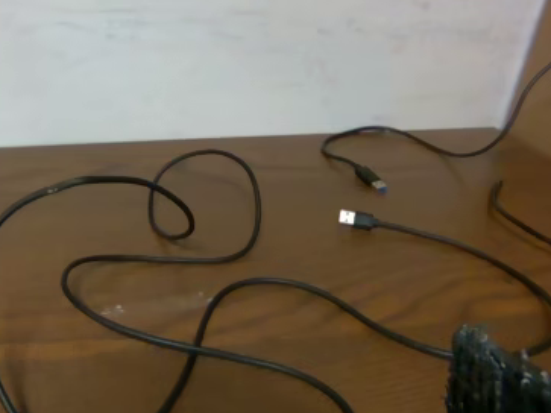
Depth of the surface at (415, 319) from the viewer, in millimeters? 375 millimeters
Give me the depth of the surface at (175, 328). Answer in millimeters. 333 millimeters
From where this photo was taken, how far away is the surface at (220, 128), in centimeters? 62.6 centimeters
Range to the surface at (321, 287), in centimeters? 39.2 centimeters
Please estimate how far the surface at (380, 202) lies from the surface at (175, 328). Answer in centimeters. 27.1 centimeters
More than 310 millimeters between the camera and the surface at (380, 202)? Yes
